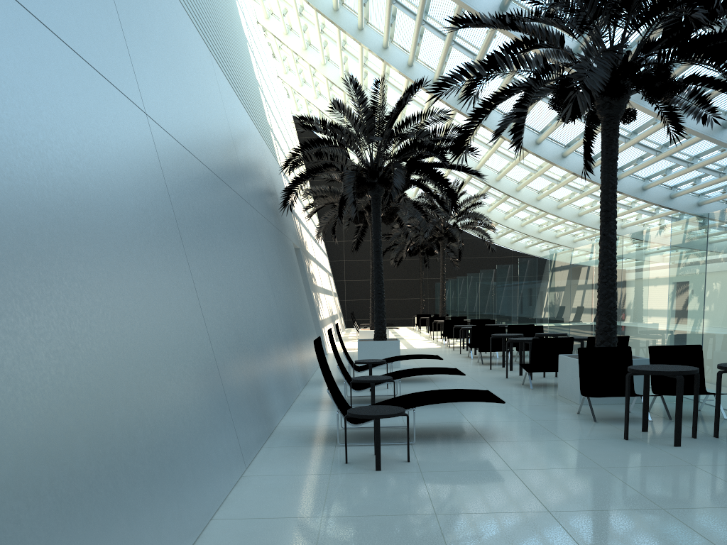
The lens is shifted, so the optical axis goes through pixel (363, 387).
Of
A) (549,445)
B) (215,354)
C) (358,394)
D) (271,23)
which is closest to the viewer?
(215,354)

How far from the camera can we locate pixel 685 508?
14.7 ft

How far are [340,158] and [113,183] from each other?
10.5 m

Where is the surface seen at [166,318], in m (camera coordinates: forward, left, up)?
(4.58, 1.46, 0.51)

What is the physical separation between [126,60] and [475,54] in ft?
46.7

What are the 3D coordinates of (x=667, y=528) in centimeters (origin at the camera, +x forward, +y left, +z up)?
(410, -201, -93)

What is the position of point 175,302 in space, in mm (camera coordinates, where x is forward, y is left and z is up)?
(4887, 1488, 671)

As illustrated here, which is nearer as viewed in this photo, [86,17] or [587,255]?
[86,17]

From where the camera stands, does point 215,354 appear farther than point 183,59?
No

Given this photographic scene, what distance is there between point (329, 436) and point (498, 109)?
16.6 metres

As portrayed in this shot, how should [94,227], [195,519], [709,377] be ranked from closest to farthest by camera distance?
[94,227] → [195,519] → [709,377]

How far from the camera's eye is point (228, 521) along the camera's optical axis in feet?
14.6

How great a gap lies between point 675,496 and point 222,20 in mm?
13064

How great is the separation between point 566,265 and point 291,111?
28.4m

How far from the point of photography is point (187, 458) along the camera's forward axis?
4299 mm

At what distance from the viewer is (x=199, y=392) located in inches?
194

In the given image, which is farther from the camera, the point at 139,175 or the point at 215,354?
the point at 215,354

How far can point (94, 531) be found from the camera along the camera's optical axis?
282 centimetres

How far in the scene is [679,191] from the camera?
64.5ft

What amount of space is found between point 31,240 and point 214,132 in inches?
251

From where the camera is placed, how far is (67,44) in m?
3.97

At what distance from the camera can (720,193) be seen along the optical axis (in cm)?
1976

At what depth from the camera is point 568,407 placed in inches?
343
